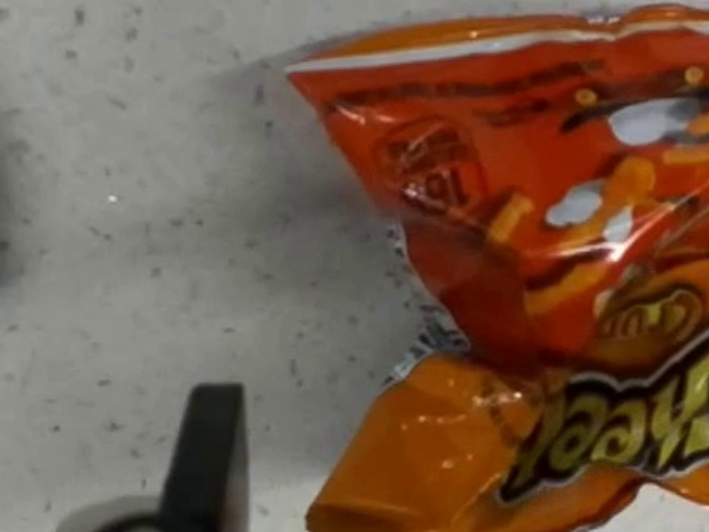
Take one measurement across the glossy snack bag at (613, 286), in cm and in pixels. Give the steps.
Physical size ≈ 9.1 cm
Opposite edges: (601, 16), (623, 508)
Size in pixels = √((623 - 601)² + (508 - 16)²) = 492 px
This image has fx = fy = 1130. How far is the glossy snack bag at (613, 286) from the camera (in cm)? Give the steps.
Depth = focal length × physical size / size in pixels = 1130 × 9.1 / 492 = 20.9 cm
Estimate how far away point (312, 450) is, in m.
0.274
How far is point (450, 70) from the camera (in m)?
0.197
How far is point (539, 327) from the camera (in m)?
0.187
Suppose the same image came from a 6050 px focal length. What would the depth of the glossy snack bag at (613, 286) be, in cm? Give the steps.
Depth = focal length × physical size / size in pixels = 6050 × 9.1 / 492 = 111.9 cm
